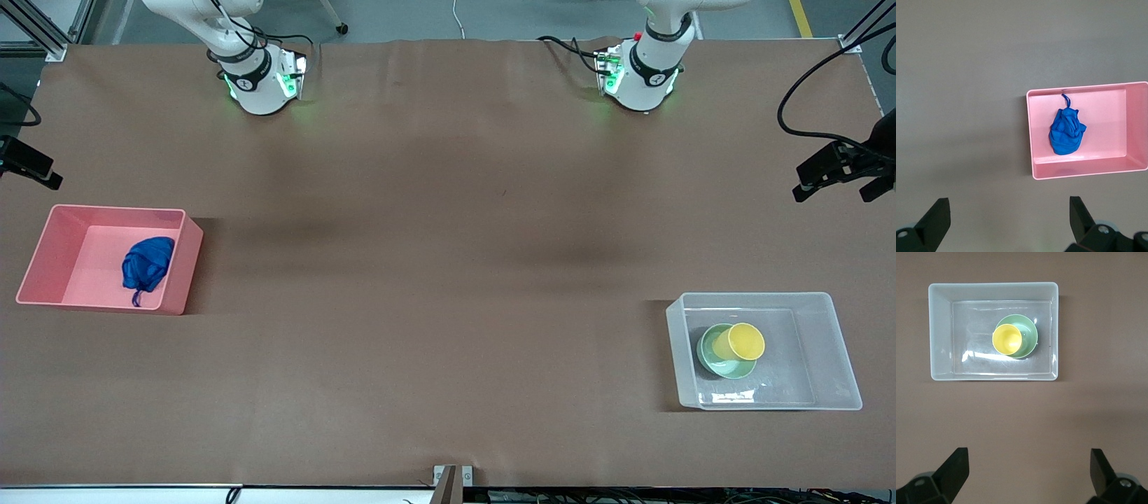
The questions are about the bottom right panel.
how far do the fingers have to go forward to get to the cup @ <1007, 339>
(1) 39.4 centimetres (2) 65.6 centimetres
1

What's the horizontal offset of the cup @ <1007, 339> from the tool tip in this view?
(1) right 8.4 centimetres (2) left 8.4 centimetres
2

